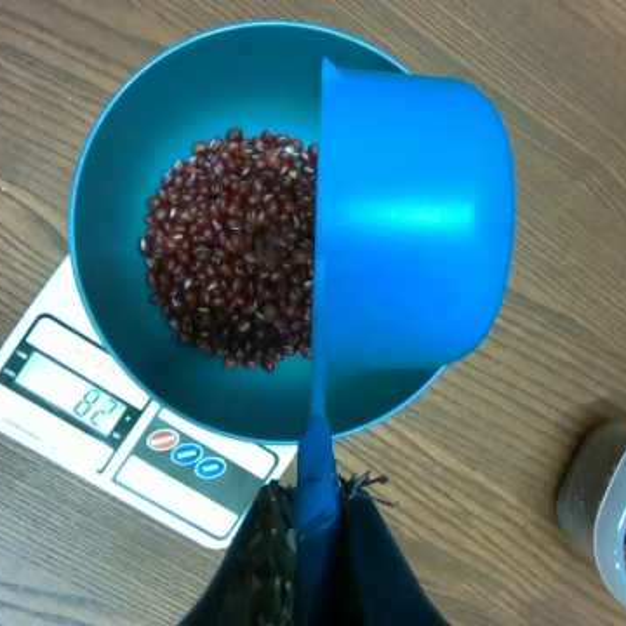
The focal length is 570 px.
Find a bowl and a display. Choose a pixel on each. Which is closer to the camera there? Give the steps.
Bowl: at (237, 77), depth ≈ 24.3 cm
Display: at (44, 376), depth ≈ 27.6 cm
Comparison: 24.3 < 27.6
Closer: bowl
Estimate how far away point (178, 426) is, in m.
0.29
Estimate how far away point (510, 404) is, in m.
0.36
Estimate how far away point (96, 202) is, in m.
0.22
